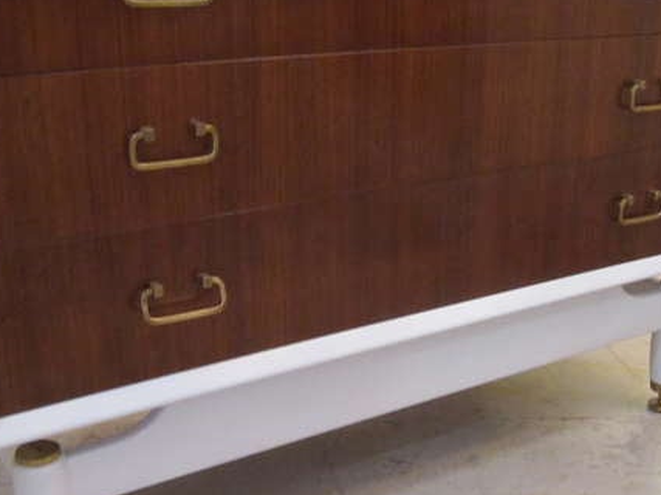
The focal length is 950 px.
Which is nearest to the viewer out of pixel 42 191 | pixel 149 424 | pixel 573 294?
pixel 42 191

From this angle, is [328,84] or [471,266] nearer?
[328,84]

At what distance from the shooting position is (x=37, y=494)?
0.88 meters

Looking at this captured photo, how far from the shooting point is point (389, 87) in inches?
37.5

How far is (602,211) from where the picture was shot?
1.18m

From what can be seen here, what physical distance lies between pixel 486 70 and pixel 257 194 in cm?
30

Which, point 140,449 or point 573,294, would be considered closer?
point 140,449

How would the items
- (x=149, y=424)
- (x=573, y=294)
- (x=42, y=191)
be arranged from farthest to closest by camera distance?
(x=573, y=294), (x=149, y=424), (x=42, y=191)

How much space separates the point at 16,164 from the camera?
2.57 feet

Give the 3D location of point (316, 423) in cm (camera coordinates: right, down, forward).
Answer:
(-2, 19, 104)

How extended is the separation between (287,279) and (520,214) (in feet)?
1.04

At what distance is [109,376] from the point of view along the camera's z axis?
88cm

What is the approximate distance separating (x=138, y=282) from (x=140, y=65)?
20 centimetres

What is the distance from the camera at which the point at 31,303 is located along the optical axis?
2.70ft

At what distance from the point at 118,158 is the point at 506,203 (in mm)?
470

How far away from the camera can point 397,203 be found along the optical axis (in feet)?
3.29

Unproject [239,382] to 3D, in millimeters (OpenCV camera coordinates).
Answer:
(-89, 133, 930)

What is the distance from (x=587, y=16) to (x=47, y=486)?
763mm

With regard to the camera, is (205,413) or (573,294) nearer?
(205,413)

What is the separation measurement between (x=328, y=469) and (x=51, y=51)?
68cm

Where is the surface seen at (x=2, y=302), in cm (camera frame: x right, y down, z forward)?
(-28, 5, 81)

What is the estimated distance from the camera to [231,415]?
0.98 m

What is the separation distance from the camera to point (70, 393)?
864mm
